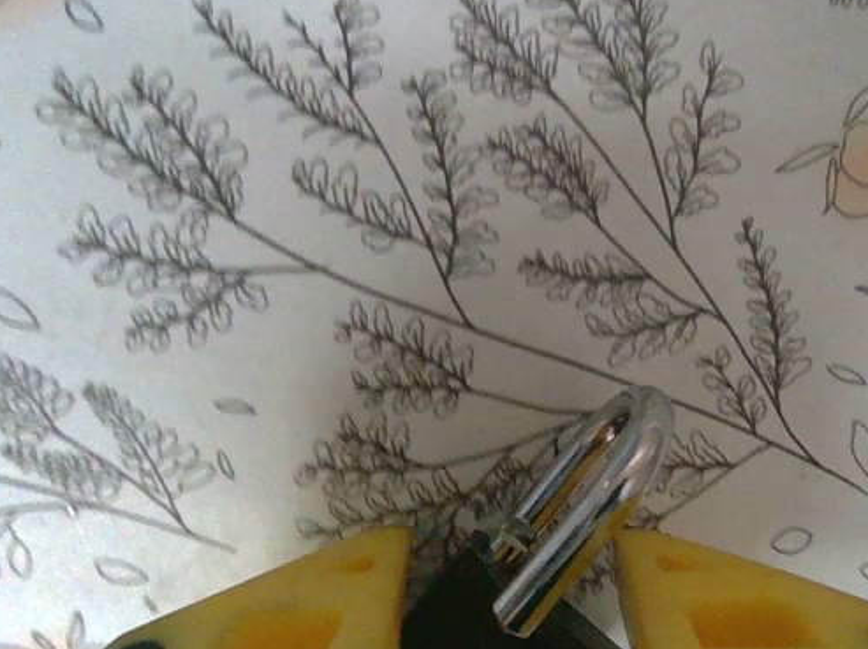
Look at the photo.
<question>What is the distance that the fingertips are from the padlock at x=581, y=486? Use inches.</question>
<answer>0.6 inches.</answer>
